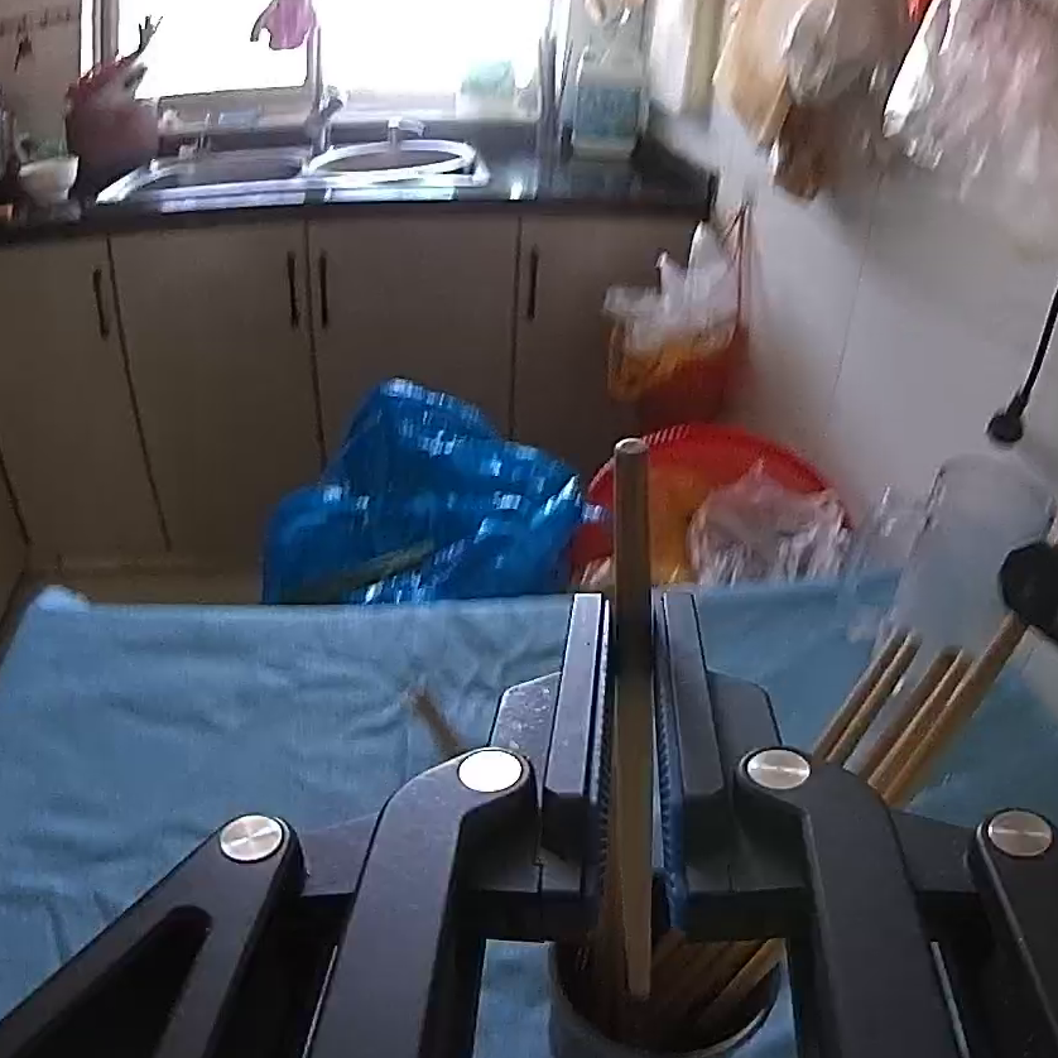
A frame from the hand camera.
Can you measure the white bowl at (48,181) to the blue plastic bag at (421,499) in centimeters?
109.8
